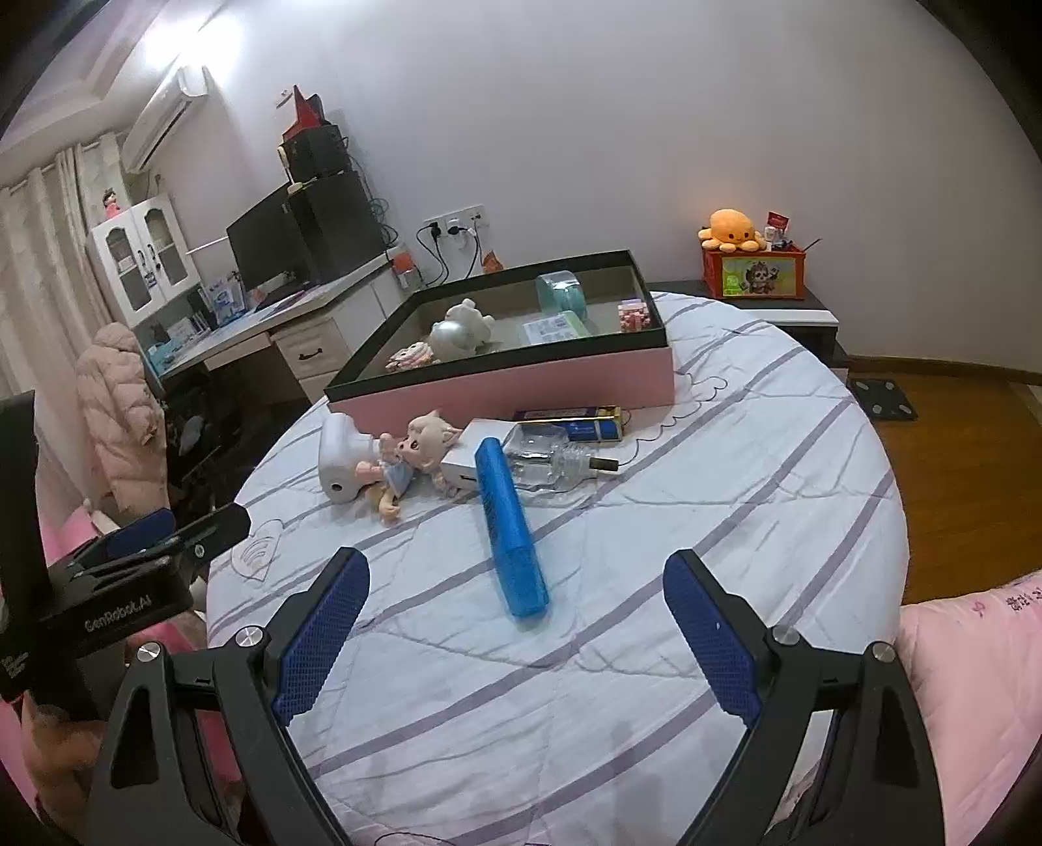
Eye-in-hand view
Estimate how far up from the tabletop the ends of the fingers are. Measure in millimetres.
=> The drop is 68 mm.
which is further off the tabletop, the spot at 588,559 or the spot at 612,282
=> It's the spot at 612,282.
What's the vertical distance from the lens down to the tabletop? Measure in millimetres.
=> The camera is at 173 mm.
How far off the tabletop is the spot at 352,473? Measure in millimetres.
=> It's 25 mm up.
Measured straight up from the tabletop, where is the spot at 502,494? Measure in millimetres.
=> It's 28 mm up.
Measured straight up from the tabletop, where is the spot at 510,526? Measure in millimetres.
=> It's 24 mm up.
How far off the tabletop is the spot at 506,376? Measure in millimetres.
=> Its height is 41 mm.
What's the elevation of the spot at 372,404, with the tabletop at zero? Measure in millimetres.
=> It's 37 mm up.
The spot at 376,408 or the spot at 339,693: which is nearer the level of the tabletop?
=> The spot at 339,693 is lower.
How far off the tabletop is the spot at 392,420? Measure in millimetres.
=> Its height is 19 mm.
